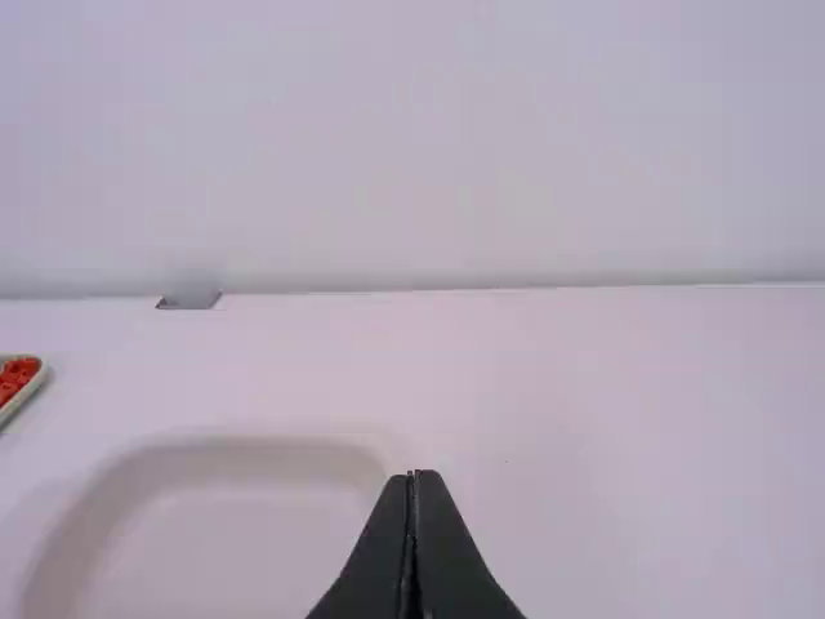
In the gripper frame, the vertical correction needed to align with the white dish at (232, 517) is 17.9 centimetres down.
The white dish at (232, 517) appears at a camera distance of 31.6 centimetres.
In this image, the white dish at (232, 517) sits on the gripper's left.
